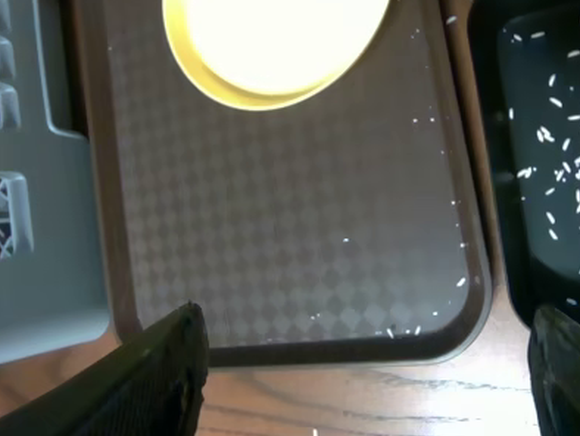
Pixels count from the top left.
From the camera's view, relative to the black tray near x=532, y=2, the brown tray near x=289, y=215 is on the left.
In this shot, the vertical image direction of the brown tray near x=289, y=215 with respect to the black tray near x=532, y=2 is down.
